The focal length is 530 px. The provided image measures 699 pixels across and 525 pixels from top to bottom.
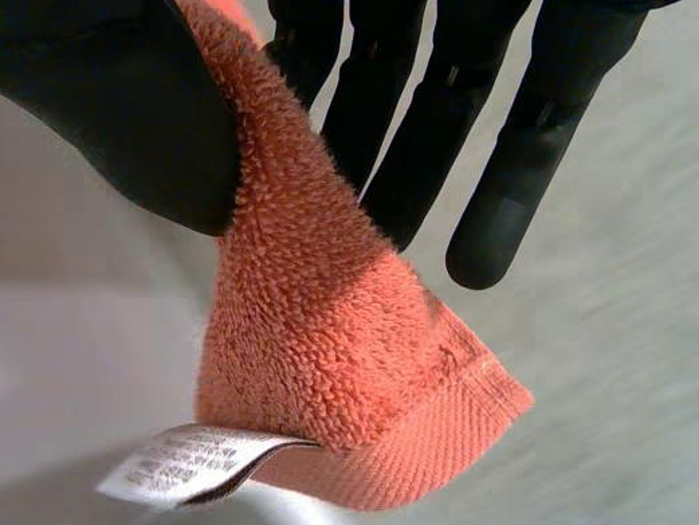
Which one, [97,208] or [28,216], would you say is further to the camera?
[97,208]

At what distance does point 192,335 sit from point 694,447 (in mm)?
512

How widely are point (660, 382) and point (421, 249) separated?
0.27 meters

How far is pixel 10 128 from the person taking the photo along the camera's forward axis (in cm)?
44.1

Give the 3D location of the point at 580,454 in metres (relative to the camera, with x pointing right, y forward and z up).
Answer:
(0.234, 0.546, -0.195)

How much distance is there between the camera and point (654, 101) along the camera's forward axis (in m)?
0.53

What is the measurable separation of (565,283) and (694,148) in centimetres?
17.4

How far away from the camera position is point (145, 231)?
57.8 cm

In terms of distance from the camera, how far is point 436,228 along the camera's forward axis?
1.805 ft

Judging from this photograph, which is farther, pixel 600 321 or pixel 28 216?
pixel 600 321

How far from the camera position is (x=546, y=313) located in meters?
0.54

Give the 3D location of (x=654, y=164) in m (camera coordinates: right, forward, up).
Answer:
(0.294, 0.528, 0.095)

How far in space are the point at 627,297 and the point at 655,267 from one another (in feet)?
0.13

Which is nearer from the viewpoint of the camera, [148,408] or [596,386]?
[148,408]

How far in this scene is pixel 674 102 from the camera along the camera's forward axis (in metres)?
0.53

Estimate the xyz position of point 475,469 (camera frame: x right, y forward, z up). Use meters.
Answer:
(0.131, 0.556, -0.216)

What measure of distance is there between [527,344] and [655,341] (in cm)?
12.1

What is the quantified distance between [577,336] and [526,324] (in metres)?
0.05

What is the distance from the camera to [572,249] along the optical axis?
53.9 cm

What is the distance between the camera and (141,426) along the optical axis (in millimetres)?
368

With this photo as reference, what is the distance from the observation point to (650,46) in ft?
1.72
